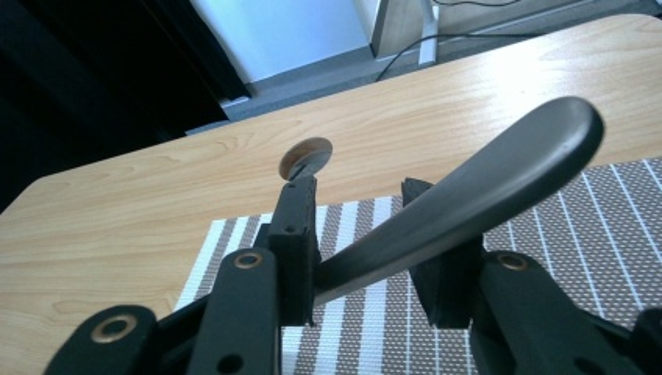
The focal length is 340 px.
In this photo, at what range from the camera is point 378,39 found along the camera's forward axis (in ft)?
5.559

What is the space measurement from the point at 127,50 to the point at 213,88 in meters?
0.719

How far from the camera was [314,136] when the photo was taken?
0.294 metres

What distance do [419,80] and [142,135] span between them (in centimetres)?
152.2

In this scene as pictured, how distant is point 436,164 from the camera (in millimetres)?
215

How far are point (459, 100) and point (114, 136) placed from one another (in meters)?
1.515

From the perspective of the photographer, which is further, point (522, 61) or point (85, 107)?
point (85, 107)

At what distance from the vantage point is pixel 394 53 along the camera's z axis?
156.6 centimetres

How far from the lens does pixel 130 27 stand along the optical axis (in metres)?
1.173

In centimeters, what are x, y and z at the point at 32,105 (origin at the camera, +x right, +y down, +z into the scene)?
(-102.0, -28.4, 115.4)

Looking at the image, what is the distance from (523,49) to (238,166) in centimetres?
25.3

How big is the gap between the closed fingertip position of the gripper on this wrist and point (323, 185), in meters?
0.136

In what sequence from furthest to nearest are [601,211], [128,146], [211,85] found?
[211,85], [128,146], [601,211]

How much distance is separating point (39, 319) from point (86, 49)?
1.300m

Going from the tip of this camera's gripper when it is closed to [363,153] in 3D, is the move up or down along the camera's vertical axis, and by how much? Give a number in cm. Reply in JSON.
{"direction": "up", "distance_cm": 3.4}

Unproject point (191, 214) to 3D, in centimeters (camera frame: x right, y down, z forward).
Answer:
(-12.1, 2.3, 29.6)

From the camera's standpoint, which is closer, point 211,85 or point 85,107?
point 85,107

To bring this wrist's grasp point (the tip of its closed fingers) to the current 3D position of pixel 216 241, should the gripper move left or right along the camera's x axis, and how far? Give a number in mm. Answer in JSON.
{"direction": "left", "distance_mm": 95}

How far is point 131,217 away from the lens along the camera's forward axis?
0.337 metres

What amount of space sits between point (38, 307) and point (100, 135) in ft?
4.144

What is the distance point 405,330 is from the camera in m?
0.157

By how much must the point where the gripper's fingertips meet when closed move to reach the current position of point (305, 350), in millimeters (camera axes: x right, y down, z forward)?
(-21, 74, 59)

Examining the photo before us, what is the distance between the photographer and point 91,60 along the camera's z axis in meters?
1.265

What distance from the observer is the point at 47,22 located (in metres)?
1.175

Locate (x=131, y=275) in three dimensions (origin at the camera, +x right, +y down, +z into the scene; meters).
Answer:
(-0.161, 0.071, 0.274)

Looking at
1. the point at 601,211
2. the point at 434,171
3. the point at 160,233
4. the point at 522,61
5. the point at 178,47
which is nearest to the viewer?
the point at 601,211
